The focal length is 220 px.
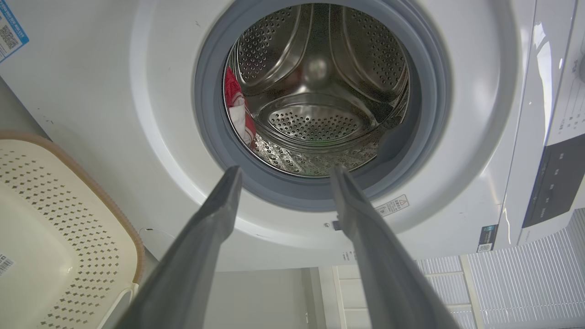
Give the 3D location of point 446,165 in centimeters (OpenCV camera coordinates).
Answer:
(22.4, 1.0, 32.3)

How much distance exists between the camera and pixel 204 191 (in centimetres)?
41.4

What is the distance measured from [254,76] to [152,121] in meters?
0.389

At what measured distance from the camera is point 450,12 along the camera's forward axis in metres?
0.234

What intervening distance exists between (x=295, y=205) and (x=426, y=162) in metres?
0.219

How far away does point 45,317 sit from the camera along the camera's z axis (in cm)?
33.1

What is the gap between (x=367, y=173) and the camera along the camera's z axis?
1.331 feet

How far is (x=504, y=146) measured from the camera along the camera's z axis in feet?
0.927

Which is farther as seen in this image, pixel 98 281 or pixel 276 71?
pixel 276 71

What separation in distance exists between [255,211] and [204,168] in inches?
4.84

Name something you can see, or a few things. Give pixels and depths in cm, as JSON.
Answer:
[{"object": "grey door seal", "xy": [434, 91], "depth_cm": 27.3}]

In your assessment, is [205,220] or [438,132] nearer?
[205,220]

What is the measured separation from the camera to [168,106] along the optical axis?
337 millimetres

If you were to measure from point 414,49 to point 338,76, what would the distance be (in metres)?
0.396

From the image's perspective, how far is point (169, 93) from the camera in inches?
12.88

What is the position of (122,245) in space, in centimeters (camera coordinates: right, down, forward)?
(-29.2, 15.2, 38.4)

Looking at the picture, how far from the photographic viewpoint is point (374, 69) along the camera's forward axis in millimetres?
611

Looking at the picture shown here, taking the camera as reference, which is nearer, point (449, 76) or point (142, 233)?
point (449, 76)
